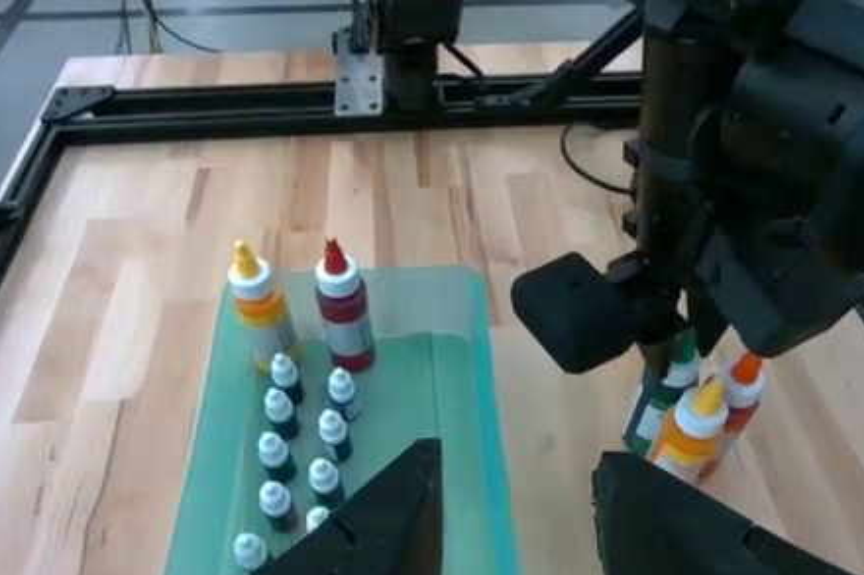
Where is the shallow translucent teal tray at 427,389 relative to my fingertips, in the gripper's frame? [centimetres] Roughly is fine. The gripper should go 4 centimeters left, 13 centimeters down and 35 centimeters forward.
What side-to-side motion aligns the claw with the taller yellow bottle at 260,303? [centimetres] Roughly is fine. 15 centimeters left or so.
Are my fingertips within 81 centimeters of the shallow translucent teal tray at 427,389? Yes
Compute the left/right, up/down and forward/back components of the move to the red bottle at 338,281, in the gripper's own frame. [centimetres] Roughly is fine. The fingertips will meet the red bottle at 338,281 after a gripper-frame move of 10 centimeters left, 4 centimeters down and 31 centimeters forward.
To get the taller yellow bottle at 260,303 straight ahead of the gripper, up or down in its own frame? To aim directly at the taller yellow bottle at 260,303, the end effector must shift, in its own frame, down.
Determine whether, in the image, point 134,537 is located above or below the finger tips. In the image, point 134,537 is below the finger tips.
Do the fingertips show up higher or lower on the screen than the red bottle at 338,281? The fingertips are lower in the photo.
